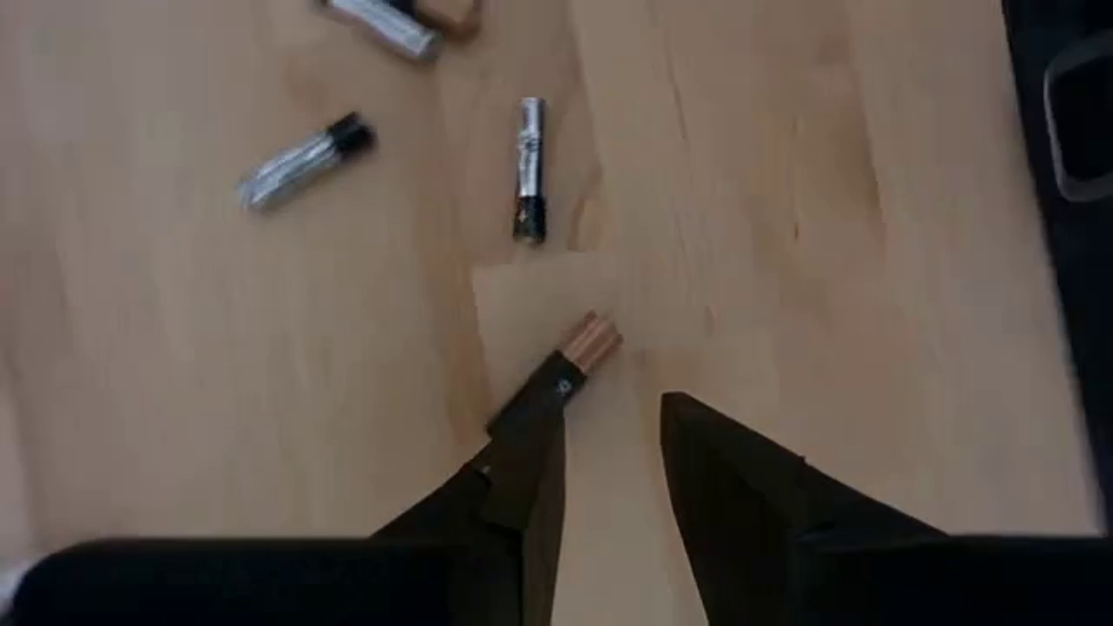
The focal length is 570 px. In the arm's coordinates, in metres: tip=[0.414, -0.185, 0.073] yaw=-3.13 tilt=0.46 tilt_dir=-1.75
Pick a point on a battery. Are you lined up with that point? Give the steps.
Battery: at (555, 376)
Going straight down, the gripper lands at: (574, 400)
Error right in the picture: about -0.006 m
Error up in the picture: about 0.007 m
Picture right, in the arm's axes = (cos(yaw), sin(yaw)) = (cos(-3.13), sin(-3.13)) = (-1.000, -0.012)
Picture up, in the arm's axes = (-sin(yaw), cos(yaw)) = (0.012, -1.000)
Move = error right * picture right + error up * picture up = -0.006 * (-1.000, -0.012) + 0.007 * (0.012, -1.000) = (0.006, -0.007) m
Target = tip + move = (0.414, -0.185) + (0.006, -0.007) = (0.420, -0.192) m
Length of the move = sqrt(0.006^2 + (-0.007)^2) = 0.009 m
Lined up (within 0.02 m)? 0.009 < 0.02, so yes
